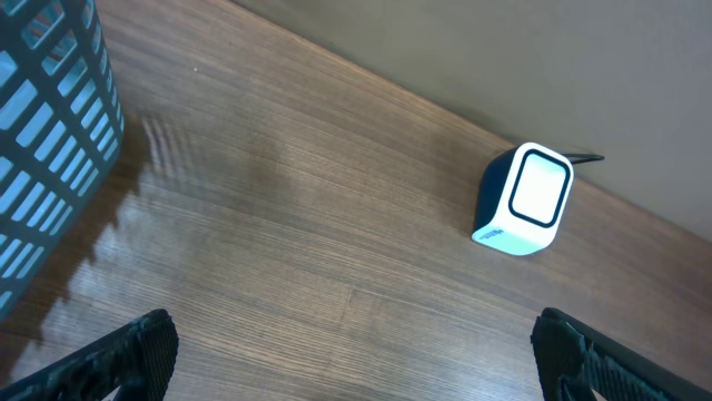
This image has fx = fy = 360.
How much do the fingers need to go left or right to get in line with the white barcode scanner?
Right: 20.2 cm
